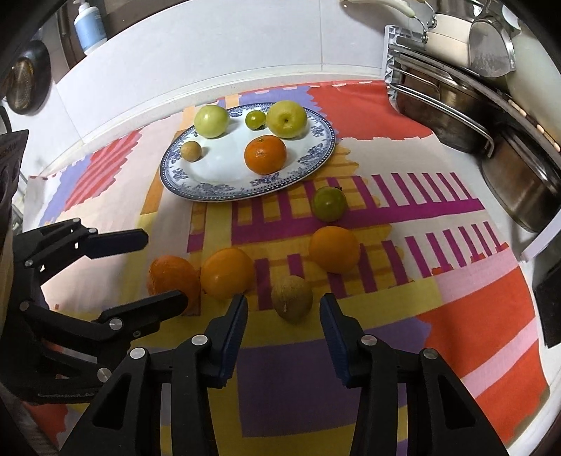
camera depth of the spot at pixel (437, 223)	16.6 centimeters
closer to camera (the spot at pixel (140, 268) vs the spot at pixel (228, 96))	the spot at pixel (140, 268)
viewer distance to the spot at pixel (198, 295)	15.0 centimeters
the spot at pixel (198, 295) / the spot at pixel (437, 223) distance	21.7 centimeters
